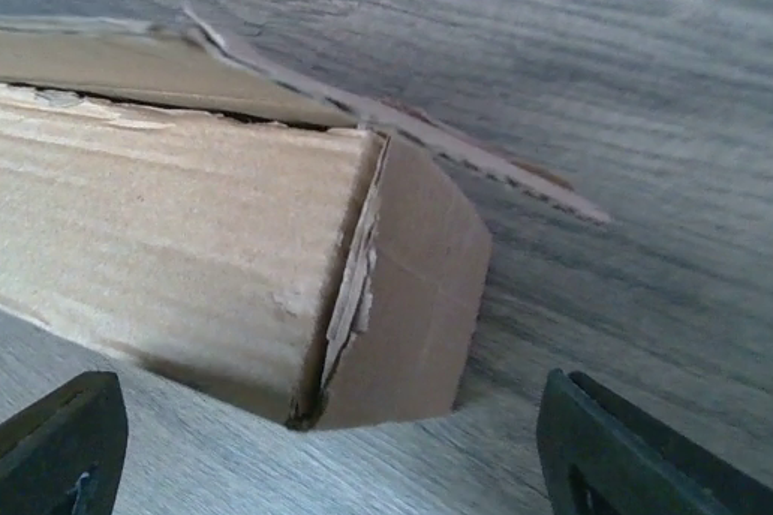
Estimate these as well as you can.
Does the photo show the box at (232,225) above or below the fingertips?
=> Above
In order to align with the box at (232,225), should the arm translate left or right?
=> Left
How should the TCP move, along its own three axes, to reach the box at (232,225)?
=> Left by 0.7 inches, up by 1.0 inches and forward by 0.5 inches
